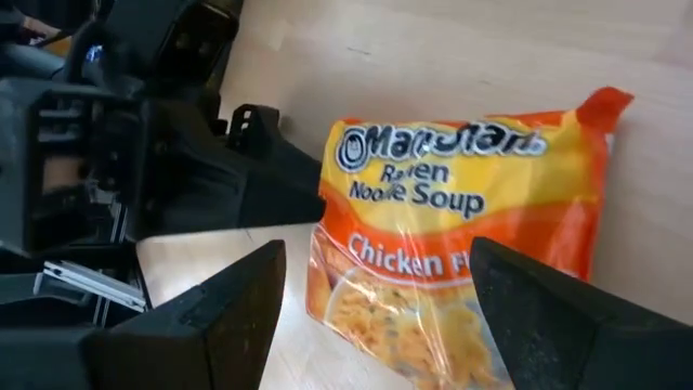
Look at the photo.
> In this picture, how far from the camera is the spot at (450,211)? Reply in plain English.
That's 12.7 cm.
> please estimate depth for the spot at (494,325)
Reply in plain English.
Roughly 9.3 cm.
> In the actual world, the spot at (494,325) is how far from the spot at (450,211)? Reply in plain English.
About 4.4 cm, straight-line.
